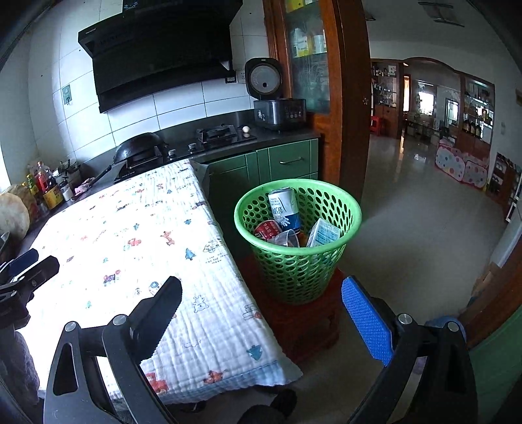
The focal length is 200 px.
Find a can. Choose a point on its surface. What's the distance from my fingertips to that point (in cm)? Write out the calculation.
Where the fingertips would meet: at (261, 277), depth ≈ 12.9 cm
Can: at (283, 201), depth ≈ 46.9 cm
Forward = object depth − fingertip depth = 46.9 − 12.9 = 34.0 cm
Right of the fingertips ≈ 5.4 cm
Down from the fingertips ≈ -8.6 cm
Distance = √(forward² + right² + down²) = √(34.0² + 5.4² + (-8.6)²) = 35.5 cm
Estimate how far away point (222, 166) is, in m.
0.90
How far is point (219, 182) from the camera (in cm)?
92.9
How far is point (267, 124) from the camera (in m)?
1.07
